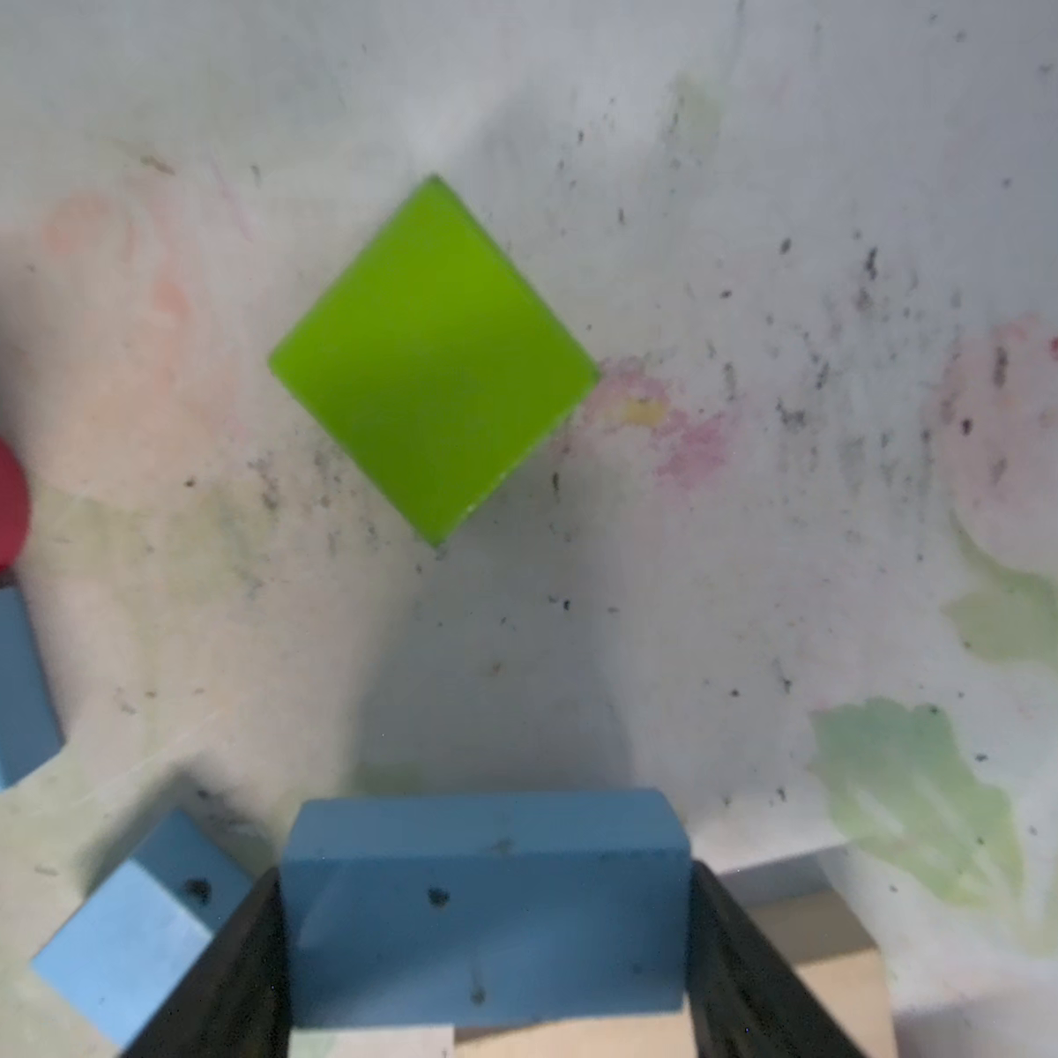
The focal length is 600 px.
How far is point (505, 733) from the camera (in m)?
0.11
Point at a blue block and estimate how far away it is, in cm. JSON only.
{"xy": [479, 912], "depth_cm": 8.8}
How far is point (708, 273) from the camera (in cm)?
10.0
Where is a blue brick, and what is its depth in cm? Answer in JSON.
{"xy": [115, 960], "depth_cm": 10.3}
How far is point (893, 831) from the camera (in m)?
0.11
